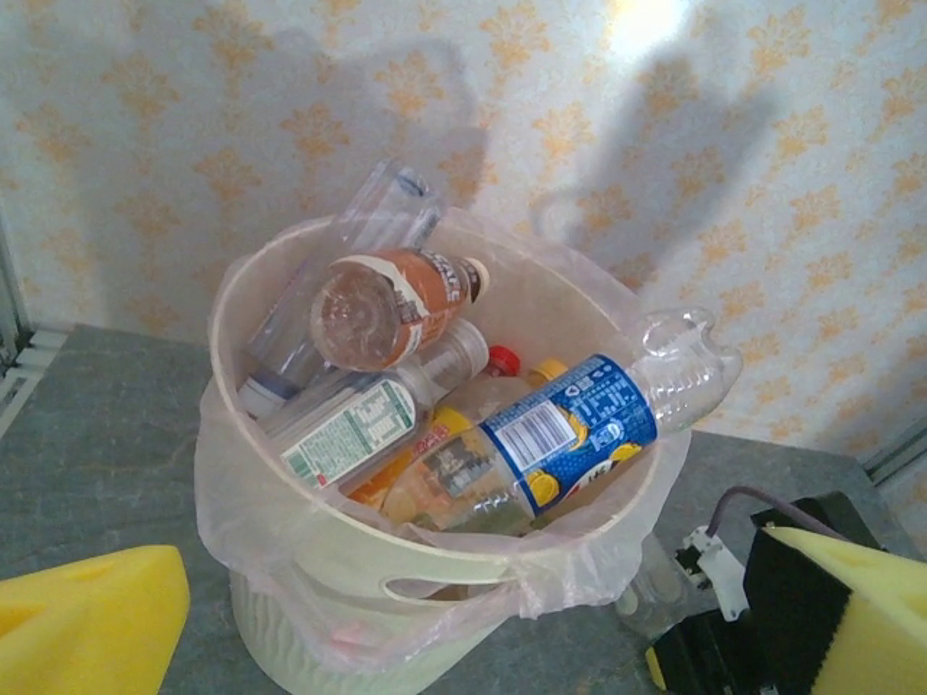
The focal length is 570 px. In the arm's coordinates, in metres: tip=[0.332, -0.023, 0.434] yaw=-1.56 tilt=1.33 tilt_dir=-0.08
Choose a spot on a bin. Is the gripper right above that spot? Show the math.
Bin: pixel (323, 621)
Where the gripper would land: below the picture
Offset right in the picture ≈ -0.002 m
Offset up in the picture ≈ 0.070 m
Picture right, in the arm's axes = (cos(yaw), sin(yaw)) = (cos(-1.56), sin(-1.56)) = (0.011, -1.000)
Picture up, in the arm's axes = (-sin(yaw), cos(yaw)) = (1.000, 0.011)
Move = offset right × picture right + offset up × picture up = -0.002 × (0.011, -1.000) + 0.070 × (1.000, 0.011) = (0.070, 0.003) m
Goal = tip + move = (0.332, -0.023) + (0.070, 0.003) = (0.402, -0.020) m
Distance to move = √(0.070² + 0.003²) = 0.070 m
Lined up (within 0.02 m)? 0.070 ≥ 0.02, so no
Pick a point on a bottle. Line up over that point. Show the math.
Bottle: pixel (503, 471)
Where the gripper would land: below the picture
Offset right in the picture ≈ 0.063 m
Offset up in the picture ≈ 0.122 m
Picture right, in the arm's axes = (cos(yaw), sin(yaw)) = (cos(-1.56), sin(-1.56)) = (0.011, -1.000)
Picture up, in the arm's axes = (-sin(yaw), cos(yaw)) = (1.000, 0.011)
Move = offset right × picture right + offset up × picture up = 0.063 × (0.011, -1.000) + 0.122 × (1.000, 0.011) = (0.123, -0.062) m
Goal = tip + move = (0.332, -0.023) + (0.123, -0.062) = (0.455, -0.085) m
Distance to move = √(0.123² + (-0.062)²) = 0.138 m
Lined up before the move (within 0.02 m)? 0.138 ≥ 0.02, so no
